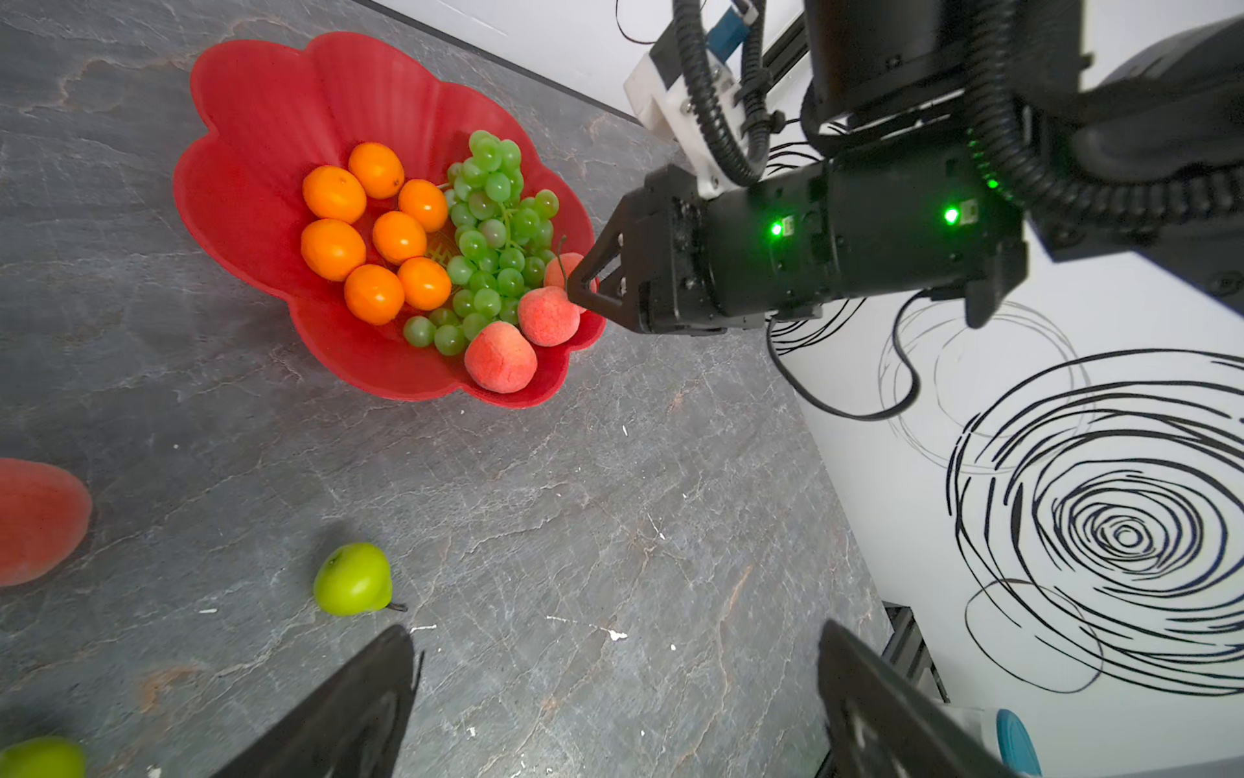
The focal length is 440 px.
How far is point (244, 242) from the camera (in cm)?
21.8
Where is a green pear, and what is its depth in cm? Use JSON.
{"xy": [356, 576], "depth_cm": 20.5}
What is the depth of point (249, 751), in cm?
6.2
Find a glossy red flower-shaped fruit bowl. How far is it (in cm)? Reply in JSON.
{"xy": [287, 106], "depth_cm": 26.1}
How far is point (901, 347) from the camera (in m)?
0.562
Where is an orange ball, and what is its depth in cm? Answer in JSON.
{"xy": [373, 287], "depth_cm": 25.5}
